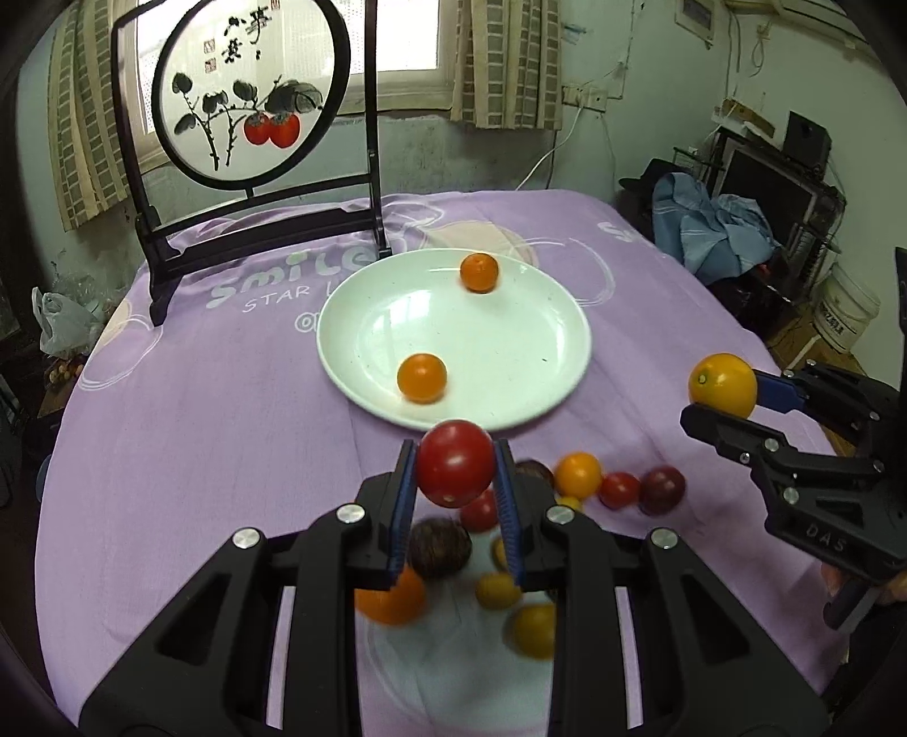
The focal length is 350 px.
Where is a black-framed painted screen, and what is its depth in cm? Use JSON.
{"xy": [250, 97], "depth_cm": 26.7}
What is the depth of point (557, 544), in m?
0.068
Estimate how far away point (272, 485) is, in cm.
22.5
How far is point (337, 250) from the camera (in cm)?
44.8
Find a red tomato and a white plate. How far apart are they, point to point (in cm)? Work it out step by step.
Red tomato: at (455, 471), depth ≈ 10.0 cm
White plate: at (511, 392), depth ≈ 29.4 cm
Offset across the image ≈ 4.9 cm
Depth offset = 29.4 - 10.0 = 19.4 cm
Total distance = √(offset across the image² + depth offset²) = √(4.9² + 19.4²) = 20.0 cm
